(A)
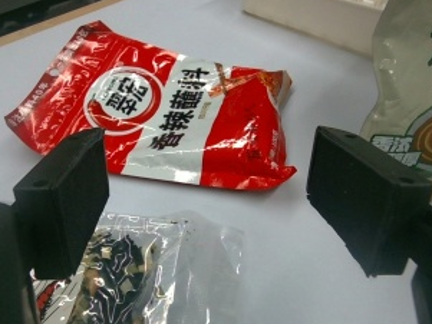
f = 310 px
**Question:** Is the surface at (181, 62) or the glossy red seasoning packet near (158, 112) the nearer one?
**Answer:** The glossy red seasoning packet near (158, 112).

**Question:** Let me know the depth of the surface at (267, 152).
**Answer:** 21.7 centimetres.

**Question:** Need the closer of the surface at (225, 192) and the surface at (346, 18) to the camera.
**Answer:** The surface at (225, 192).

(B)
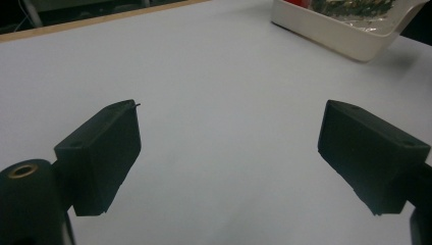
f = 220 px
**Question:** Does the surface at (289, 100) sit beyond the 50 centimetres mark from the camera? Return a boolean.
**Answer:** False

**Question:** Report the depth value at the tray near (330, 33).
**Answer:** 38.5 centimetres.

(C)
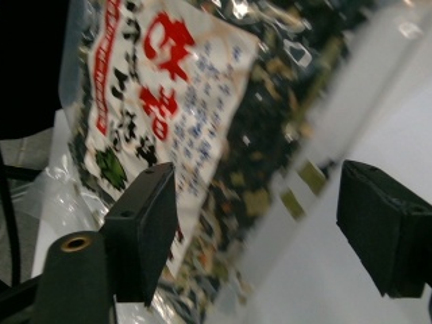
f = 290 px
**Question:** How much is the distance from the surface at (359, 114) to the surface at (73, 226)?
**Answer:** 26.7 centimetres.

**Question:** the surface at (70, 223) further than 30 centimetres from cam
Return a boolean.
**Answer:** False

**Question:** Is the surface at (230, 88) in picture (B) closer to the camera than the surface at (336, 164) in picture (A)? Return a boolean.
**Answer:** False

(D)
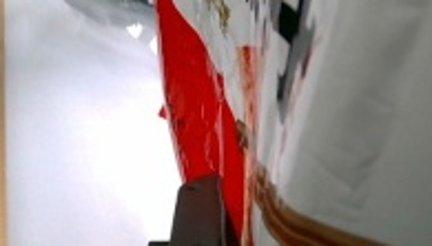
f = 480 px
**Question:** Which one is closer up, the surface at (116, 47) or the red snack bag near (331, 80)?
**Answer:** The red snack bag near (331, 80).

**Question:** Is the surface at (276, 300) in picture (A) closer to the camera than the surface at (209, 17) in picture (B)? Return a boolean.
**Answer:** True

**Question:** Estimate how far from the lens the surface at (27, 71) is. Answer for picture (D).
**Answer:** 36.5 centimetres.

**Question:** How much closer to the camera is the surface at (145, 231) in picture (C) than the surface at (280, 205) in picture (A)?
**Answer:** 14.0 centimetres.

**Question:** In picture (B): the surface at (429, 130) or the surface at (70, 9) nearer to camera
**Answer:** The surface at (429, 130).

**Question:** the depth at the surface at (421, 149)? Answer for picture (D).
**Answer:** 4.2 centimetres.

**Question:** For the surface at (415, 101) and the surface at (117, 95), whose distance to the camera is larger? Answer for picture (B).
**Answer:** The surface at (415, 101).

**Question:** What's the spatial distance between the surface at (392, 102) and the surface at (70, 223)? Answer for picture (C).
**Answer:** 30.3 centimetres.

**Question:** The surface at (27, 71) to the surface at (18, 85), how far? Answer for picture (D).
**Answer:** 1.4 centimetres.

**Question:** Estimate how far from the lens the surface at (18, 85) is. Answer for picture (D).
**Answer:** 35.6 centimetres.

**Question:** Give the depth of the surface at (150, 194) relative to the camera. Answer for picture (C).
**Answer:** 8.3 centimetres.

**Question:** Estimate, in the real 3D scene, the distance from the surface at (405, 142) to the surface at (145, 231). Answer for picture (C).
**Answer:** 23.3 centimetres.

